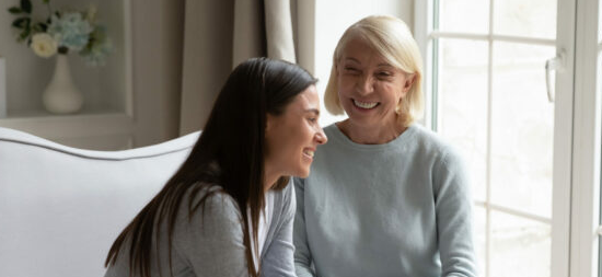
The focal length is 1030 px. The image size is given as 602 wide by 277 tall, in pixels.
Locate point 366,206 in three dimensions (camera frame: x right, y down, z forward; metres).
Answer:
(0.15, 0.16, 2.37)

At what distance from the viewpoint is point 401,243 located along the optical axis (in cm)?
233

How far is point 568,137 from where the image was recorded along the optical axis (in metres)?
2.77

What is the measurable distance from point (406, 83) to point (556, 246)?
811 mm

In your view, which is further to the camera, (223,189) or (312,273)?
(312,273)

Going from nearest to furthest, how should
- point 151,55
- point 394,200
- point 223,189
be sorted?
point 223,189, point 394,200, point 151,55

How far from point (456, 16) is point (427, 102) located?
0.30 meters

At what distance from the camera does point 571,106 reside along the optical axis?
9.06 feet

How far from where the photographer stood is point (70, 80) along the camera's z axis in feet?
12.1

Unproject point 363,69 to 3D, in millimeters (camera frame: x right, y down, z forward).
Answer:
(141, -155, 2311)

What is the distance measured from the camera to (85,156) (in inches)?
96.9

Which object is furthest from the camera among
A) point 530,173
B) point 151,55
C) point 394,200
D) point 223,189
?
point 151,55

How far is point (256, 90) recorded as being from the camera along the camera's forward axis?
73.2 inches

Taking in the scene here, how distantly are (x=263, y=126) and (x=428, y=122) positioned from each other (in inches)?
60.6

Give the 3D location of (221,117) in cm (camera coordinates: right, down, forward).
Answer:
(-14, -4, 187)

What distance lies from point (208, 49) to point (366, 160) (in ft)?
3.55

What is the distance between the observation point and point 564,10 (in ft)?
9.07

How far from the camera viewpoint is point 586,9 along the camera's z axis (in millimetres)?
2705

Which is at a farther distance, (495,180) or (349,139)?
(495,180)

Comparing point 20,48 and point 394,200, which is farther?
point 20,48

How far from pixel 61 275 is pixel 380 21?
0.94m

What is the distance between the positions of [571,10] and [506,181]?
584mm

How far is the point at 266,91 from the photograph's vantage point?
1.87m
